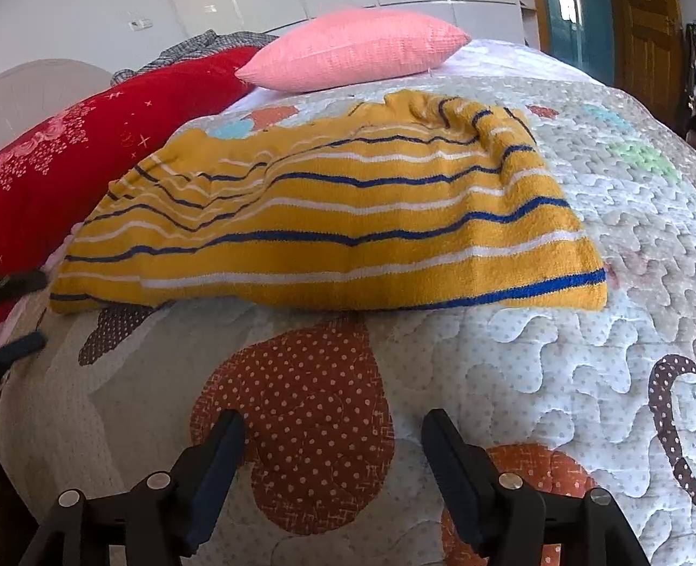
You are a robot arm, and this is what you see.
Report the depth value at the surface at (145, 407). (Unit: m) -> 0.113 m
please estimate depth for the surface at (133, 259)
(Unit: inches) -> 7.1 in
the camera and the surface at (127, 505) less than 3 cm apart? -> No
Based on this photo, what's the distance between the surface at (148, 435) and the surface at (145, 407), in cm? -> 1.5 cm
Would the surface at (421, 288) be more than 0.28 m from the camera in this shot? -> No
